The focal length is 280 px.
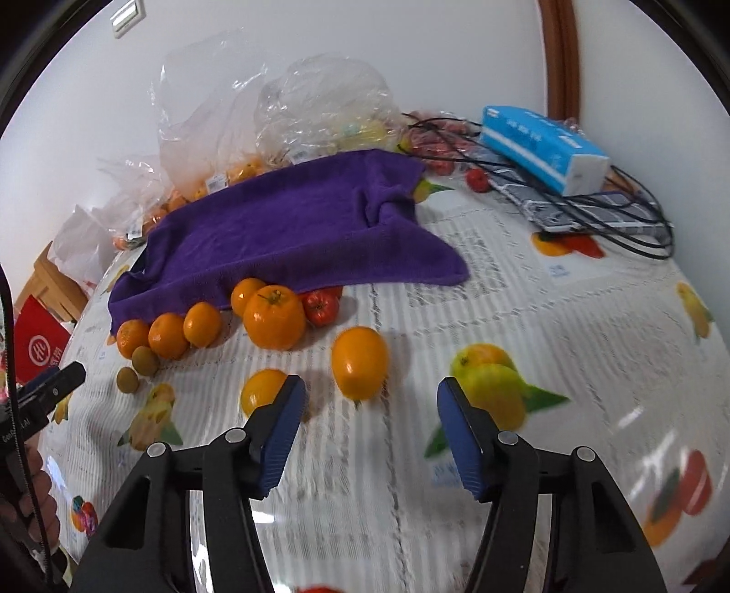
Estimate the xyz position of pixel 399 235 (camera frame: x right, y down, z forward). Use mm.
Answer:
(20, -53, 190)

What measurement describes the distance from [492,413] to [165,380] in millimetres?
247

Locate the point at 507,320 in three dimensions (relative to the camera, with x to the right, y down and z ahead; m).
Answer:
(0.090, 0.006, 0.171)

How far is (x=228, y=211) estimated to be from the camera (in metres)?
0.35

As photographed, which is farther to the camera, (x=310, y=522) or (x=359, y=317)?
(x=359, y=317)

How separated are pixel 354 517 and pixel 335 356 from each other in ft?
0.29

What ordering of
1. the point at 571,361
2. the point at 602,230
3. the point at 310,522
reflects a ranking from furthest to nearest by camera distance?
the point at 602,230
the point at 571,361
the point at 310,522

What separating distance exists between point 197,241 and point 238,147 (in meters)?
0.17

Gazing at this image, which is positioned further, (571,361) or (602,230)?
(602,230)

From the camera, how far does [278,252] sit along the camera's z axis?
0.20 metres

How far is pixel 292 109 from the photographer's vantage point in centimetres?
28.1

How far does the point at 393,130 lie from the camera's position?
0.968 feet

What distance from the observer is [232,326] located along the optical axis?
0.701 feet

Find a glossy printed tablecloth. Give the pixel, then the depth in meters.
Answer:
(502, 292), 0.186 meters

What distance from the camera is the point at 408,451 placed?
0.428 ft

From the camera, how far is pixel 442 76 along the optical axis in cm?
36.8

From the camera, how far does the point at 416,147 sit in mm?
318

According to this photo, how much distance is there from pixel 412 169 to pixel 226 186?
12.02 inches
